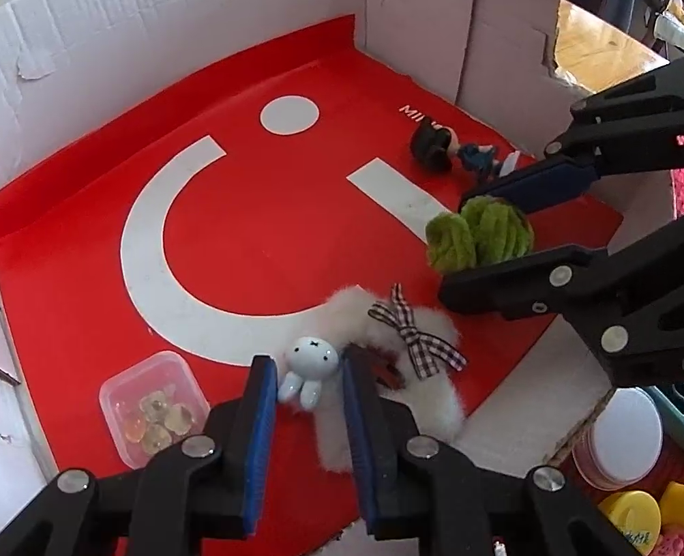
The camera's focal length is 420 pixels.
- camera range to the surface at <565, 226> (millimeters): 172
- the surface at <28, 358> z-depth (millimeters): 138
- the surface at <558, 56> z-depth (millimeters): 287
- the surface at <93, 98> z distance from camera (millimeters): 163
